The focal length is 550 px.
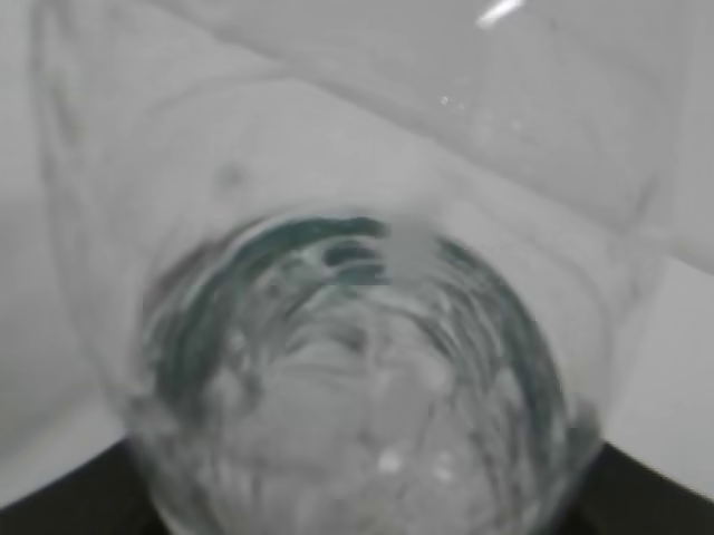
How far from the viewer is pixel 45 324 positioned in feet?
0.80

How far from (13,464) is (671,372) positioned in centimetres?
31.6

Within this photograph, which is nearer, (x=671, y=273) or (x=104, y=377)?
(x=104, y=377)

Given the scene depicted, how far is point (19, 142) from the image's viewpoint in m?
0.33

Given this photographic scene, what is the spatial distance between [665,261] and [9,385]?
39.6 cm

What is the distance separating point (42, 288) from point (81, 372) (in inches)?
2.11

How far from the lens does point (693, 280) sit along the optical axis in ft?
1.24

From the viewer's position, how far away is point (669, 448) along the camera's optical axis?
0.27m

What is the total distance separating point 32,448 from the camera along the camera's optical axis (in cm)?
20.4

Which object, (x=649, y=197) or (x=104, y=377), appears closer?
(x=104, y=377)

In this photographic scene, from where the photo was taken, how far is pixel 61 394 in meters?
0.22

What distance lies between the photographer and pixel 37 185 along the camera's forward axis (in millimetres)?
307

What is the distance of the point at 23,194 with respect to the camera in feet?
0.98

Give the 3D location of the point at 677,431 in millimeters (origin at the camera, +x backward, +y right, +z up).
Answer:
(-276, 159, -92)

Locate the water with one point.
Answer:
(368,378)

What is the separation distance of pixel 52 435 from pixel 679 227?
39.5cm

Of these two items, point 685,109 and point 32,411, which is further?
point 685,109

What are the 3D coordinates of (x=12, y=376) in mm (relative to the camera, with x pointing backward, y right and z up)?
(-223, -140, -52)
